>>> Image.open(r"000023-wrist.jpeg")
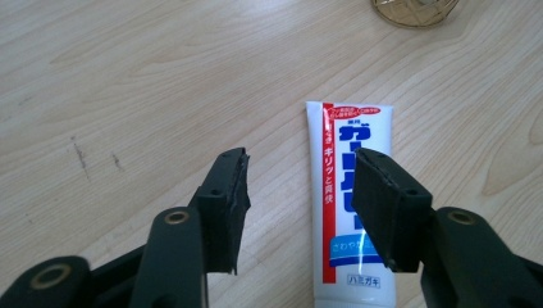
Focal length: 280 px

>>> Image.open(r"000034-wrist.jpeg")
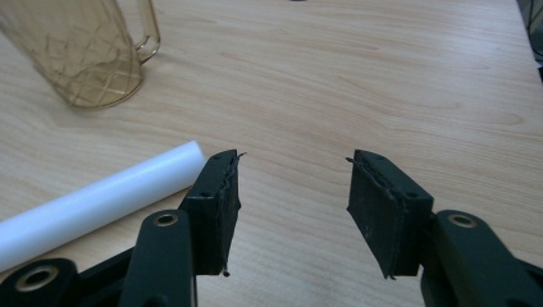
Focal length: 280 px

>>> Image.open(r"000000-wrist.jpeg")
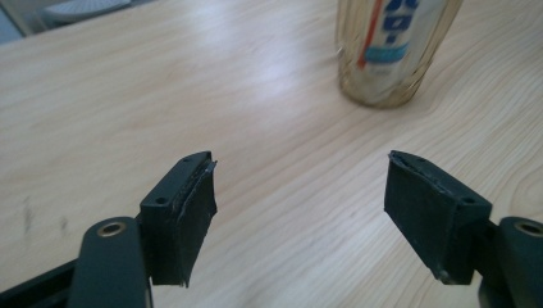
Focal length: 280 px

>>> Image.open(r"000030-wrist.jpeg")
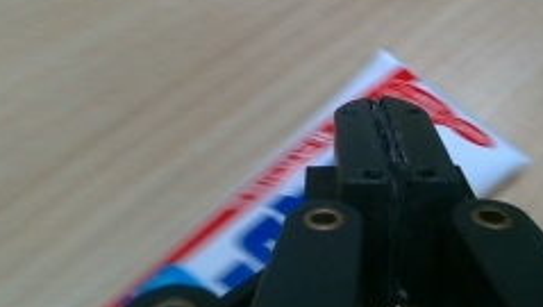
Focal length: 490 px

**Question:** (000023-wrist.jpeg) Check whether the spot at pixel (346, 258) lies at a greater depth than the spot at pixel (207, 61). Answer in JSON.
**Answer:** {"result": false}

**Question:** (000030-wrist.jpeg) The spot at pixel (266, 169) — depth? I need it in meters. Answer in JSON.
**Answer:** {"result_m": 0.17}

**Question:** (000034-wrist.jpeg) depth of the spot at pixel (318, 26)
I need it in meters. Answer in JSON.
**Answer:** {"result_m": 0.30}

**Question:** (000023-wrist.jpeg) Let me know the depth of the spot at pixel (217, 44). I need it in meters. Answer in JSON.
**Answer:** {"result_m": 0.24}

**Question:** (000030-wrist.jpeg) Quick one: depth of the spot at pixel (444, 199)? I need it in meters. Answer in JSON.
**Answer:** {"result_m": 0.08}

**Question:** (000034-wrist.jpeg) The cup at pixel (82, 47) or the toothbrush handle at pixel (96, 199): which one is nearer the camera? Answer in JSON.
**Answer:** {"result": "toothbrush handle"}

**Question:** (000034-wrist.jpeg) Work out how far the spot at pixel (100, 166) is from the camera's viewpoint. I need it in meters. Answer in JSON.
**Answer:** {"result_m": 0.19}

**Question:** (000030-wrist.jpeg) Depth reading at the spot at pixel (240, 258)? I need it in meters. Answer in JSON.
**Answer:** {"result_m": 0.16}

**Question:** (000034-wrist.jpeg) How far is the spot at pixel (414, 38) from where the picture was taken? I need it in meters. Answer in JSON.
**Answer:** {"result_m": 0.28}

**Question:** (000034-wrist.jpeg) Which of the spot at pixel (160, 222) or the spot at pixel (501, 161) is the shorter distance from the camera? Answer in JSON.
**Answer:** {"result": "spot at pixel (160, 222)"}

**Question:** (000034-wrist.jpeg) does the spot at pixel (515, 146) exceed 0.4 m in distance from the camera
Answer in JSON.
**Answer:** {"result": false}

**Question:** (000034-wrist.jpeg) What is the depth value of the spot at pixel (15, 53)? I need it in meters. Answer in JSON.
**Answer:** {"result_m": 0.28}

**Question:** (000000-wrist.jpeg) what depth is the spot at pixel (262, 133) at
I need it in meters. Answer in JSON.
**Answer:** {"result_m": 0.23}

